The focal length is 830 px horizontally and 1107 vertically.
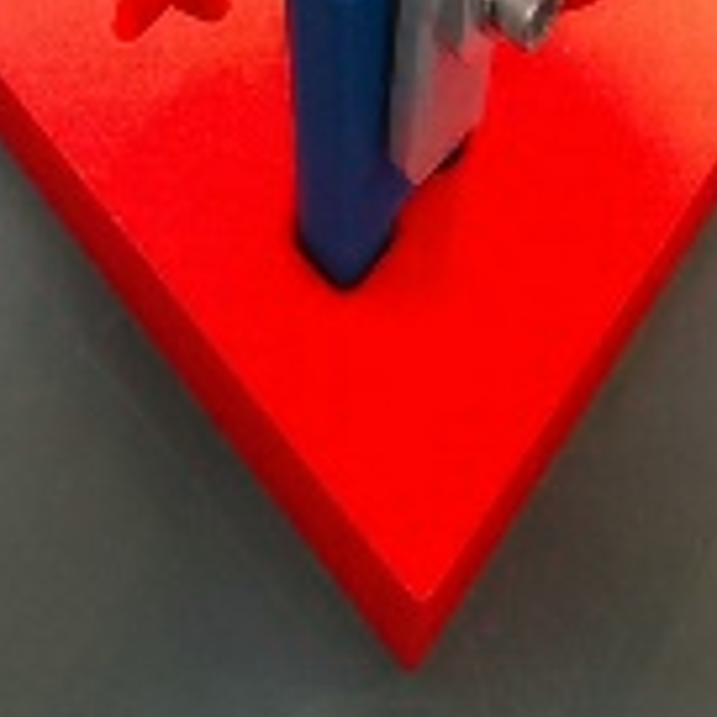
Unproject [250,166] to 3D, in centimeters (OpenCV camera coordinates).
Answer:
(-2.2, -3.0, 16.6)

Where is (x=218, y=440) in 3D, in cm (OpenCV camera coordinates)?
(-3.4, 1.4, 20.0)

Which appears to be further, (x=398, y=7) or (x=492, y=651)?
(x=492, y=651)

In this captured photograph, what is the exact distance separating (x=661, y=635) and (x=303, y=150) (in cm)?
11.3

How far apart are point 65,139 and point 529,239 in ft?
0.316

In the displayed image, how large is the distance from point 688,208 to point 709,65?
28 mm

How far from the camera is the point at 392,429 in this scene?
0.488ft

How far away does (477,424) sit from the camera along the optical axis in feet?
0.489

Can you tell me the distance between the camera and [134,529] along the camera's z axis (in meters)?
0.193

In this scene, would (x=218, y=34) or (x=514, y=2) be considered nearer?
(x=514, y=2)

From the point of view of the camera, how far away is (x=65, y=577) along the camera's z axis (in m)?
0.189

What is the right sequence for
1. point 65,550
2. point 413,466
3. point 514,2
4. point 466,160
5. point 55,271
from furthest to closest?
point 55,271 > point 65,550 > point 466,160 > point 413,466 > point 514,2

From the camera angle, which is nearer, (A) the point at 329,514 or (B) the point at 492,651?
(A) the point at 329,514

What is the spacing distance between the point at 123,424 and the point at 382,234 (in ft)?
0.270

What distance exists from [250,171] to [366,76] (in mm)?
44

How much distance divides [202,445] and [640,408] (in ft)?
0.346

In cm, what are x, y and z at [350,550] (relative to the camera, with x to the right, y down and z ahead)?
(-0.2, 2.7, 15.7)

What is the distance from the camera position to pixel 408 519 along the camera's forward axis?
0.471ft

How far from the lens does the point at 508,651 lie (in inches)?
7.26

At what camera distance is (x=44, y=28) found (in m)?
0.178

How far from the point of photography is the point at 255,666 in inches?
7.22

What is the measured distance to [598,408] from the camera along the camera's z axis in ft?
0.665

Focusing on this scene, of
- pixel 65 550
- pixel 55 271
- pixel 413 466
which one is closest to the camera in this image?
pixel 413 466
